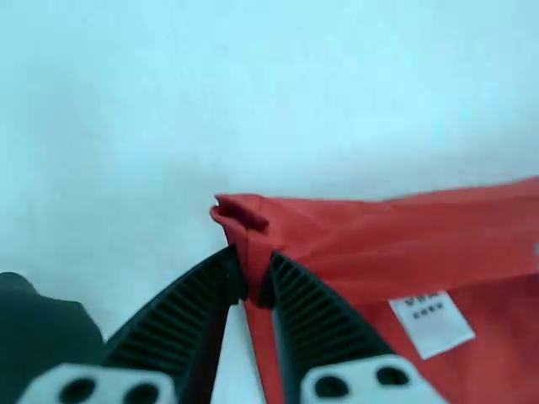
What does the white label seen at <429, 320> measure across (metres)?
I'd estimate 0.027 metres.
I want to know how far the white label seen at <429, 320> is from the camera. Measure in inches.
7.4 inches or so.
